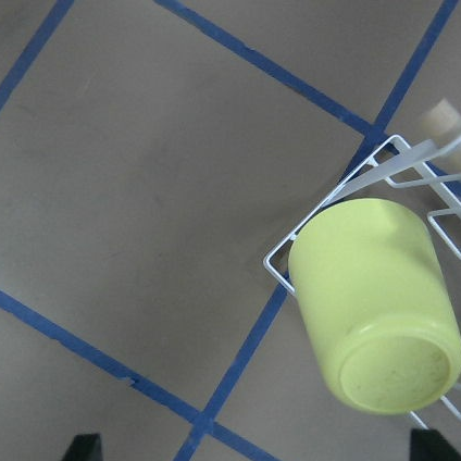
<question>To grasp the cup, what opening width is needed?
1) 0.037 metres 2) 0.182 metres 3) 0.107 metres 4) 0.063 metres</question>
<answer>4) 0.063 metres</answer>
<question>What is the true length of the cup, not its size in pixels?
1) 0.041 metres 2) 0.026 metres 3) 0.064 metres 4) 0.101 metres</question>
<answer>4) 0.101 metres</answer>
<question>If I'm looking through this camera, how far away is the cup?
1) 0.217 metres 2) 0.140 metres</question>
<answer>1) 0.217 metres</answer>
